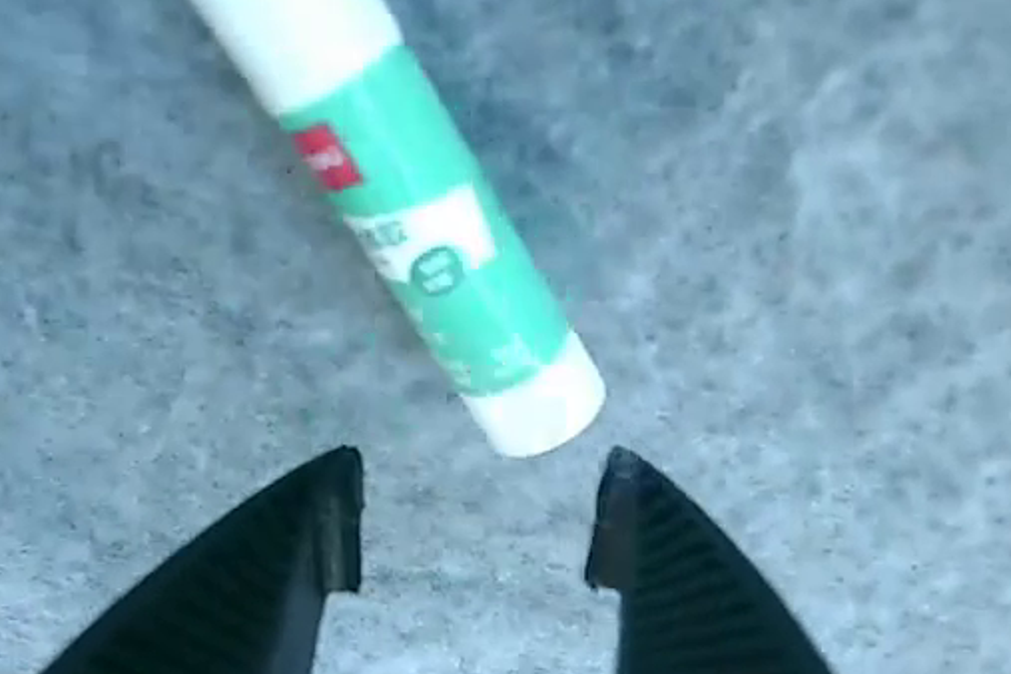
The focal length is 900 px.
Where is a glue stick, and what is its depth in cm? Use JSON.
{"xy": [387, 174], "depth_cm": 11.5}
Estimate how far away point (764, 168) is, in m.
0.127
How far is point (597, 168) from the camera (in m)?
0.130
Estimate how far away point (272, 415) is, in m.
0.171
